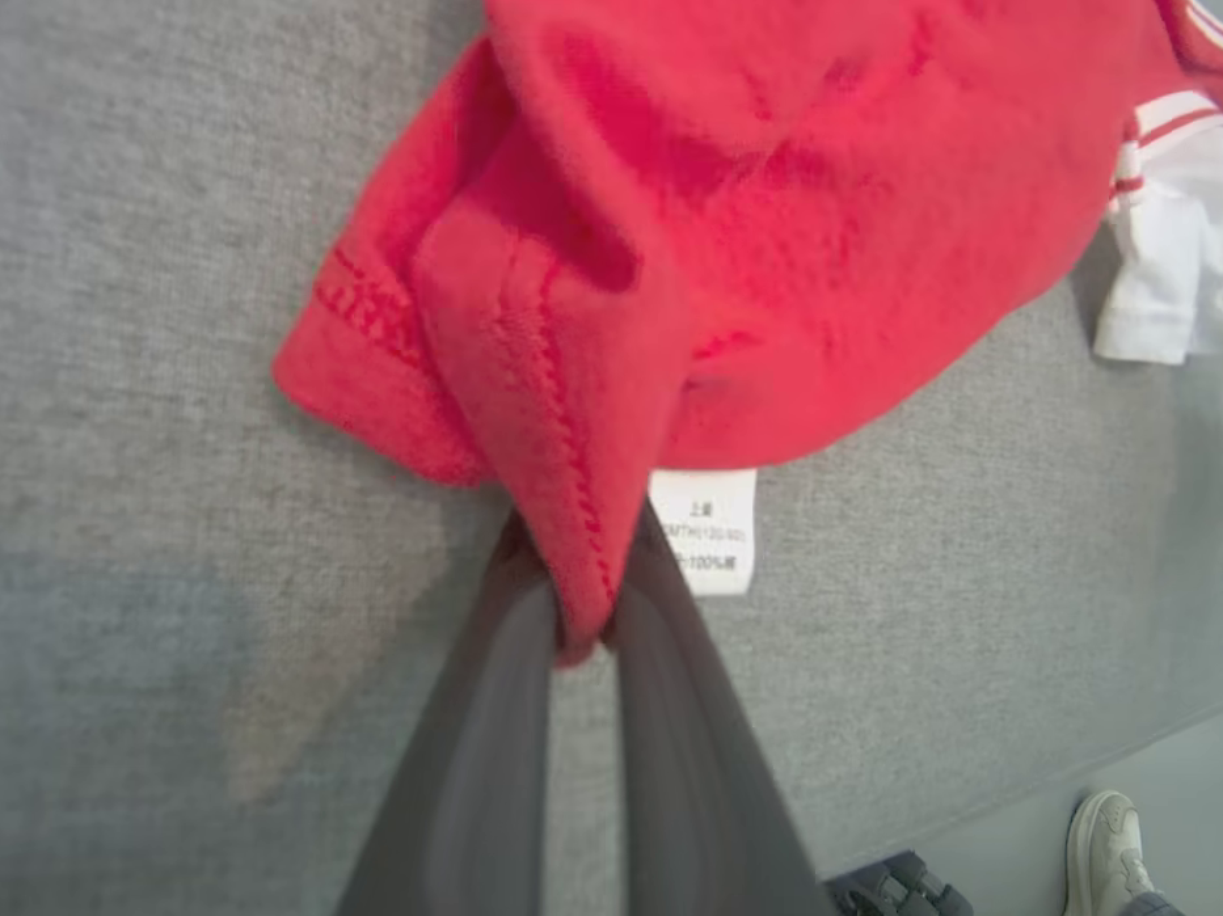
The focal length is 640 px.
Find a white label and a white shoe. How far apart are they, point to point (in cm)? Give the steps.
White label: pixel (700, 498), depth ≈ 11.5 cm
White shoe: pixel (1108, 881), depth ≈ 71.0 cm
Difference in the image plane ≈ 81.3 cm
Depth difference = 71.0 - 11.5 = 59.5 cm
Total distance = √(difference in the image plane² + depth difference²) = √(81.3² + 59.5²) = 100.7 cm
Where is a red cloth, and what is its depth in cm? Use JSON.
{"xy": [736, 184], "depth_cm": 10.7}
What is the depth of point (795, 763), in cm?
12.7
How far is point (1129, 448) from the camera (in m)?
0.202
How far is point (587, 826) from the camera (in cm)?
10.4
